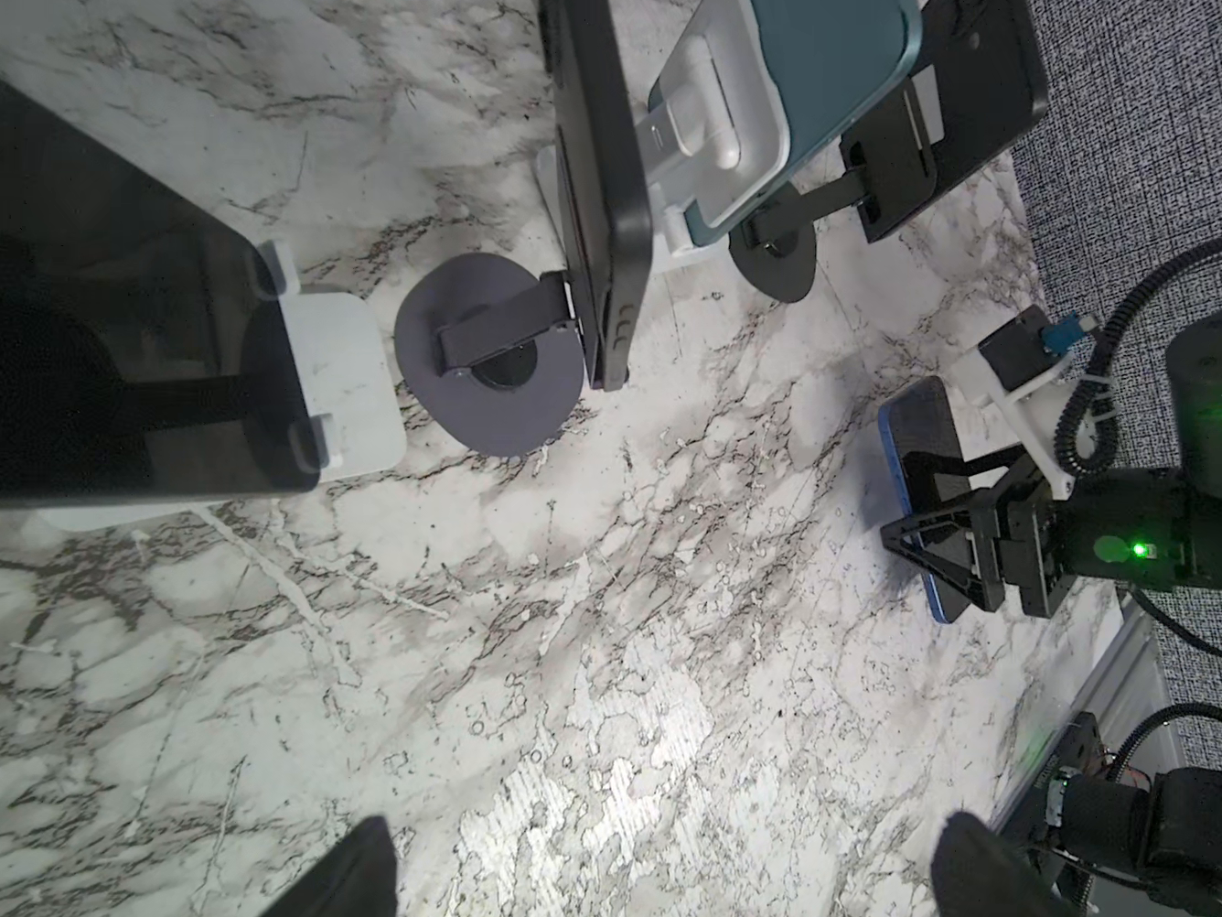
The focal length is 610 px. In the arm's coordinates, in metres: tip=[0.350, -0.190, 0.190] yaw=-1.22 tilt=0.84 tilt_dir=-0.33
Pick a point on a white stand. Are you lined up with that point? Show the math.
White stand: pixel (335, 331)
Spot straight below the gripper: (385, 701)
Offset right in the image ≈ -0.028 m
Offset up in the image ≈ 0.131 m
Image right, in the arm's axes = (cos(yaw), sin(yaw)) = (cos(-1.22), sin(-1.22)) = (0.344, -0.939)
Image up, in the arm's axes = (-sin(yaw), cos(yaw)) = (0.939, 0.344)
Move = offset right × image right + offset up × image up = -0.028 × (0.344, -0.939) + 0.131 × (0.939, 0.344) = (0.113, 0.071) m
Goal = tip + move = (0.350, -0.190) + (0.113, 0.071) = (0.463, -0.119) m
Length of the move = √(0.113² + 0.071²) = 0.133 m
Lined up (within 0.02 m)? 0.133 ≥ 0.02, so no
